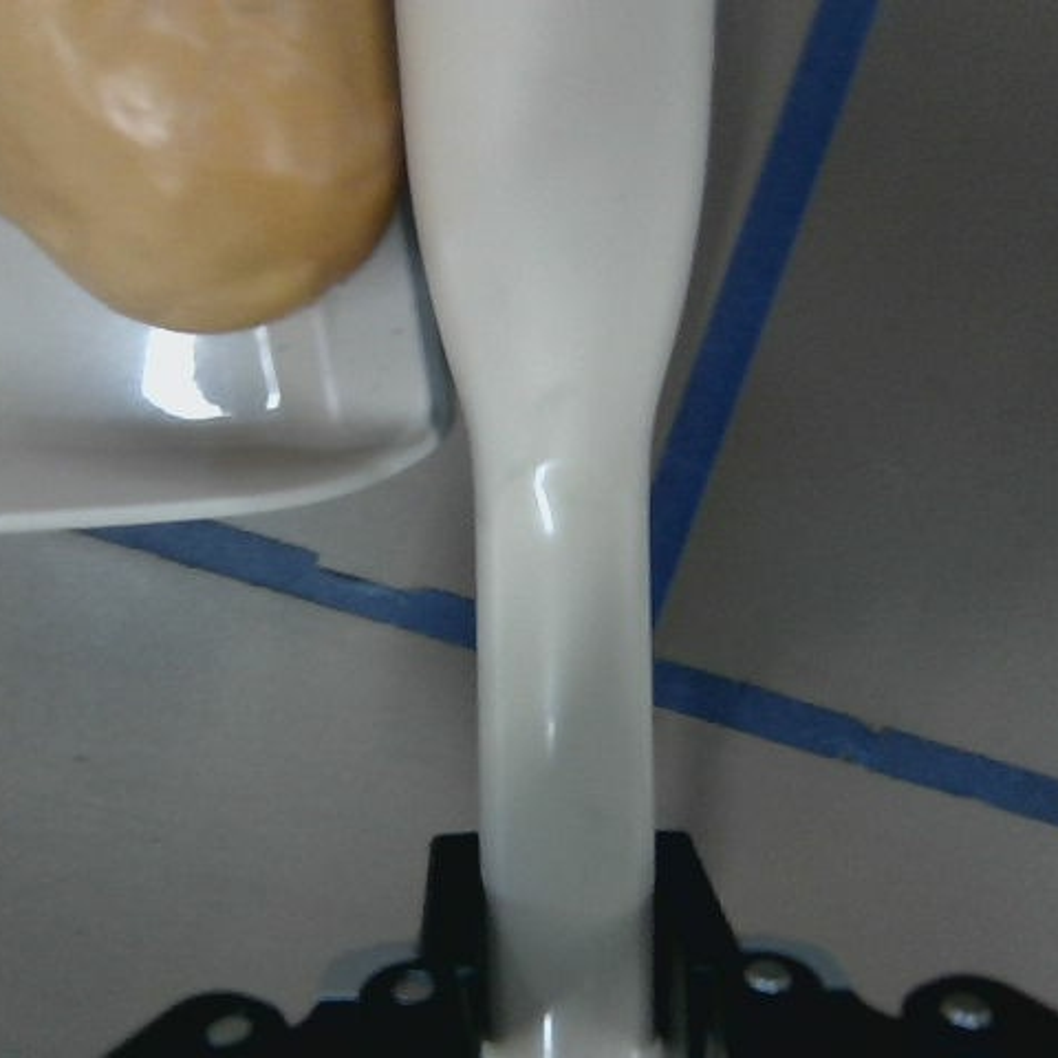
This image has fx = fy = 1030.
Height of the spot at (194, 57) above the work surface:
43 mm
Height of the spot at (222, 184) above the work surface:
39 mm
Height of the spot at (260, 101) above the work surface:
42 mm
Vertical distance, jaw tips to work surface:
50 mm
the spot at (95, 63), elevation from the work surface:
44 mm
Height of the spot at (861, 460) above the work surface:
0 mm
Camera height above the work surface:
192 mm
